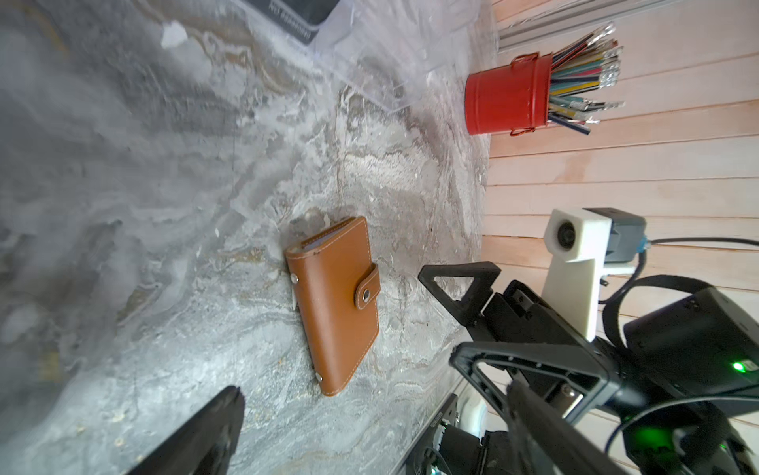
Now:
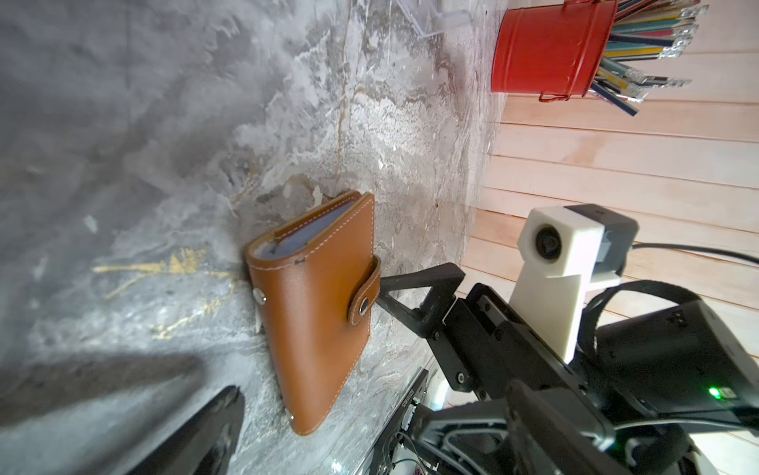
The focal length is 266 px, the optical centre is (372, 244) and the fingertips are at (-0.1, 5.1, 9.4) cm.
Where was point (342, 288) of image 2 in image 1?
[349, 280]
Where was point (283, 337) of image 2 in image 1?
[309, 308]
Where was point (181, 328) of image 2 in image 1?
[252, 296]
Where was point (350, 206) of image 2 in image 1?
[348, 224]
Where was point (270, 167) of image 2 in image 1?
[296, 203]
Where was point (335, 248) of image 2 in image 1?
[340, 251]
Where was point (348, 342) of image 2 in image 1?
[358, 325]
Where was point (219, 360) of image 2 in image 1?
[271, 323]
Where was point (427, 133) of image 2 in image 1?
[409, 174]
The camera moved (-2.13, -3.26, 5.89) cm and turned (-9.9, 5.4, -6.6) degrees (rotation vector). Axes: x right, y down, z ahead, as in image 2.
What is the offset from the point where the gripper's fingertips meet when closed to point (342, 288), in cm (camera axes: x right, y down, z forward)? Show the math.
Same point in image 1: (349, 280)
Lens distortion: small
Without the rotation = (349, 280) rotated by (9.9, -5.4, 6.6) degrees = (322, 230)
Parallax in y = 230 - 288 = -58 px
Pixels from centre = 230 - 244 = -14 px
Depth = (focal length · move down - pixels from centre · move ahead) / parallax = (266 · (-3.26) - (-14) · 5.89) / (-58) = (-867.16 - (-82.46)) / (-58) = -784.7 / (-58) = 13.5 cm
Right of the camera ≈ -1.5 cm
Down from the camera ≈ 2.0 cm
Offset = (right, down, depth) - fingertips = (-1.5, 2.0, 13.5) - (-0.1, 5.1, 9.4) = (-1.4, -3.1, 4.1) cm
Would closing now pinch that exact spot? no
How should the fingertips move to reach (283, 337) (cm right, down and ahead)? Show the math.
Same point in image 1: (309, 308)
Lens distortion: small
Without the rotation = (309, 308) rotated by (9.9, -5.4, 6.6) degrees = (279, 253)
Parallax in y = 253 - 337 = -84 px
Pixels from centre = 253 - 244 = 9 px
Depth = (focal length · move down - pixels from centre · move ahead) / parallax = (266 · (-3.26) - 9 · 5.89) / (-84) = (-867.16 - 53.01) / (-84) = -920.17 / (-84) = 11.0 cm
Right of the camera ≈ -3.7 cm
Down from the camera ≈ 3.6 cm
Offset = (right, down, depth) - fingertips = (-3.7, 3.6, 11.0) - (-0.1, 5.1, 9.4) = (-3.6, -1.5, 1.6) cm
Would closing now pinch that exact spot? no
